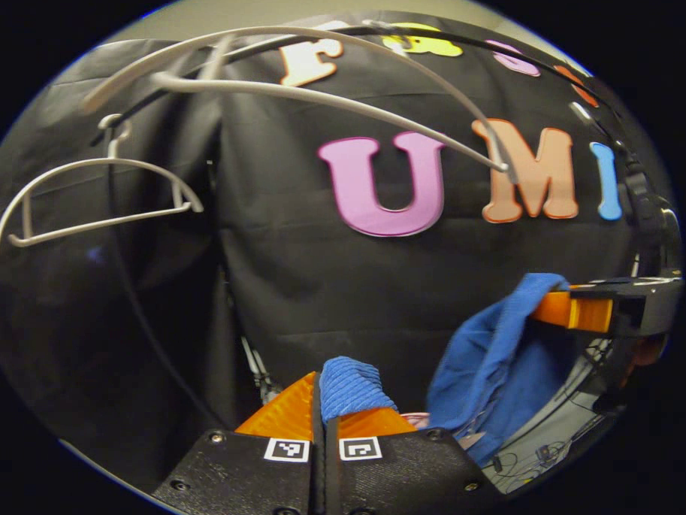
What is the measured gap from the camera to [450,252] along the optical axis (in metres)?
0.531

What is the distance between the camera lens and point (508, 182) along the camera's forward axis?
40.4 cm

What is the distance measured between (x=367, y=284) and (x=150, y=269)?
0.523m

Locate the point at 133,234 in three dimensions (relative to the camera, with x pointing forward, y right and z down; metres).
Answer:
(0.361, -0.438, -0.059)

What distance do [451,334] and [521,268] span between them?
26.9 centimetres

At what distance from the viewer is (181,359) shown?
45.6cm

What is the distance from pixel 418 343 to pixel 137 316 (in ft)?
2.265

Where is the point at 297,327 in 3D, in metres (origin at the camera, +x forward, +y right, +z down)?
(0.639, -0.127, 0.223)

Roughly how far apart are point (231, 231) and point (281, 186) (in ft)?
0.694

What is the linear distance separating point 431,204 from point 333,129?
313 mm

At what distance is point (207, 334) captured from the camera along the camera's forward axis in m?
0.563

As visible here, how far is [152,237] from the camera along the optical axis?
1.377ft

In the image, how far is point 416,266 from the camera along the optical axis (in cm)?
55.9

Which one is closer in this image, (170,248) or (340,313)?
(170,248)

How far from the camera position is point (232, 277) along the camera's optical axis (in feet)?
2.119

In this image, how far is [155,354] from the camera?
382 millimetres

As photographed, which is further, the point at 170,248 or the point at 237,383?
the point at 237,383

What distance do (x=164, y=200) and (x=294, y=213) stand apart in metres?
0.339

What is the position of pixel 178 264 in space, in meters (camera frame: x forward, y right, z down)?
(0.498, -0.408, 0.016)

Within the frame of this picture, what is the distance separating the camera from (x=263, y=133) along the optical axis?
0.561 meters

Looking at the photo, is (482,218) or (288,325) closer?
(482,218)
